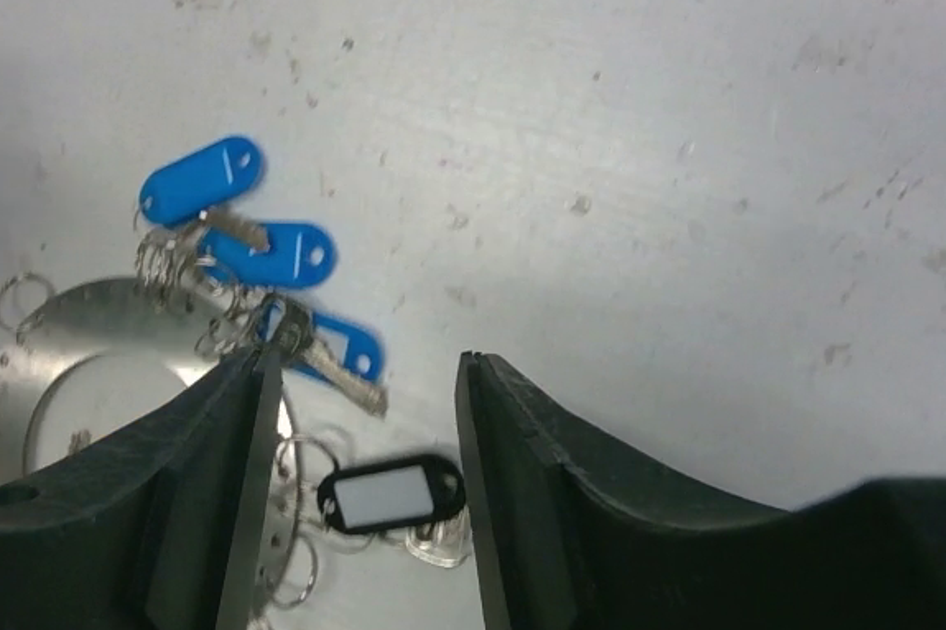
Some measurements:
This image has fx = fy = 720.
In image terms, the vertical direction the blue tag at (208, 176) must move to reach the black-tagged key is down.
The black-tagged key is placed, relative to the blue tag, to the right in this shot.
